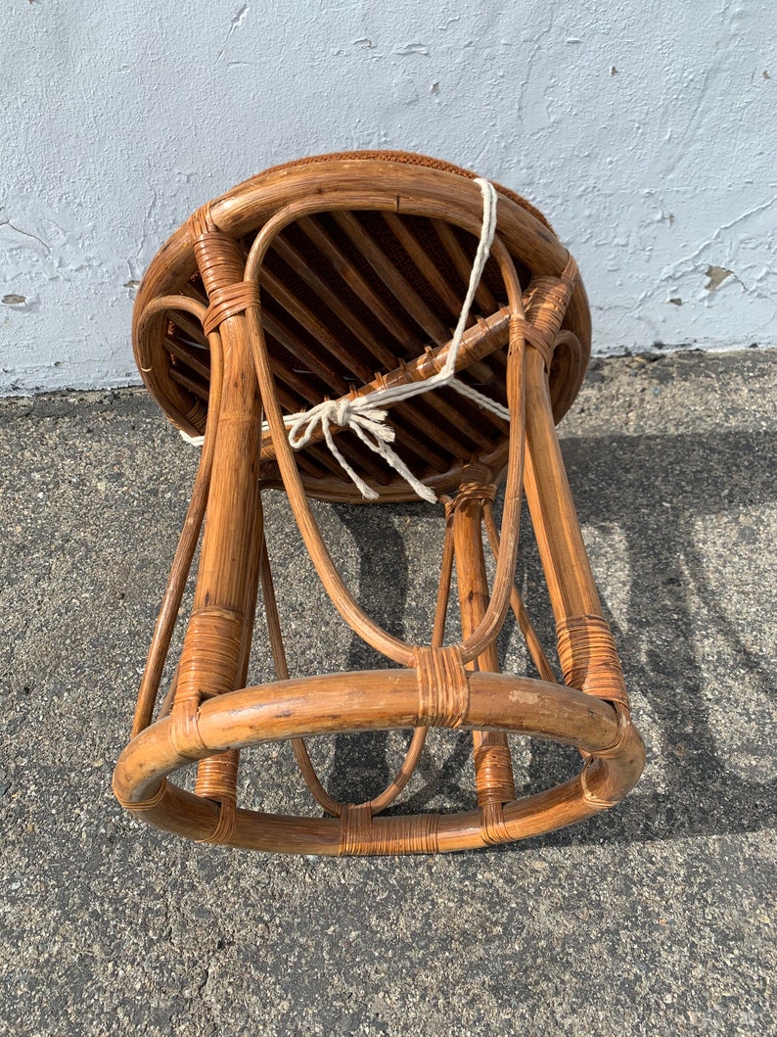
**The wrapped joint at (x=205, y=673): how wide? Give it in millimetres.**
38 mm.

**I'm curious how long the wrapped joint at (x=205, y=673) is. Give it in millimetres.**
100 mm.

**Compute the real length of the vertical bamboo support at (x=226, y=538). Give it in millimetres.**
399 mm.

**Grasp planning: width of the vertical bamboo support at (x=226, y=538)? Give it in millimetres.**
39 mm.

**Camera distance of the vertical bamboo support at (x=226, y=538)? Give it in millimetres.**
743 mm.

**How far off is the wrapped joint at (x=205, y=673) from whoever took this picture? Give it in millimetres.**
686 mm.

